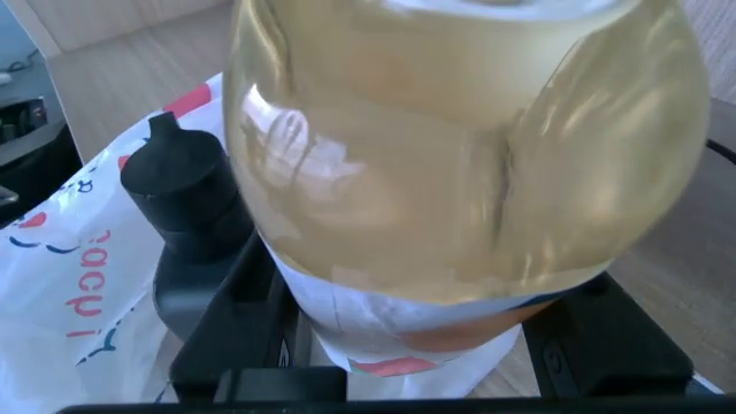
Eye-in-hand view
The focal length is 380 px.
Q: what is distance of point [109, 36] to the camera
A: 56.3 cm or so.
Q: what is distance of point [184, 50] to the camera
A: 53.2 cm or so.
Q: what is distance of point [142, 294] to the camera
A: 21.5 cm or so.
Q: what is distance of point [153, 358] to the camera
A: 20.4 cm or so.
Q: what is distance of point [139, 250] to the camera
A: 20.5 cm or so.
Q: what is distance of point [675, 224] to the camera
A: 24.1 cm or so.
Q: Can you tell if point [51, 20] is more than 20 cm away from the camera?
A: Yep
